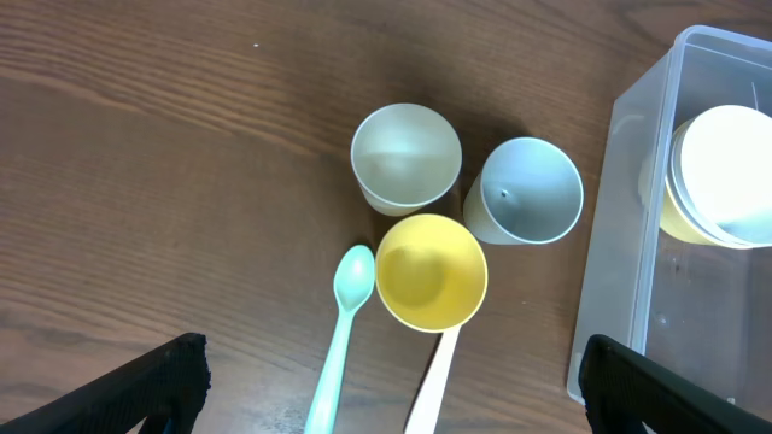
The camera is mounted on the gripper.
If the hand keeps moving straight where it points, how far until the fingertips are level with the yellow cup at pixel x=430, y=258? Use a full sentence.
Along the gripper's pointing direction, the yellow cup at pixel x=430, y=258 lies ahead of the fingertips by 21.5 centimetres.
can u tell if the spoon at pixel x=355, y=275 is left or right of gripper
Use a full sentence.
To reach the spoon at pixel x=355, y=275, the hand has to go left.
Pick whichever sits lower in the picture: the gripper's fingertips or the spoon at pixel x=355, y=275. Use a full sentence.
In the picture, the gripper's fingertips appear lower than the spoon at pixel x=355, y=275.
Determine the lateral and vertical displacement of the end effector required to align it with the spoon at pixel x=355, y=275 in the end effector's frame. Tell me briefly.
The gripper should go 2.7 centimetres left and 11.5 centimetres down.
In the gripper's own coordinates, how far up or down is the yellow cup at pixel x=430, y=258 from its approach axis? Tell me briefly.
Shift 10.7 centimetres down.
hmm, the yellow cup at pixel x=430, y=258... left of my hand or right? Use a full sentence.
The side of the gripper that the yellow cup at pixel x=430, y=258 is on is the right.
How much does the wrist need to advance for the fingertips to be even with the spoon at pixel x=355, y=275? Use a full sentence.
The fingertips would come level with the spoon at pixel x=355, y=275 after a forward move of 20.2 centimetres.
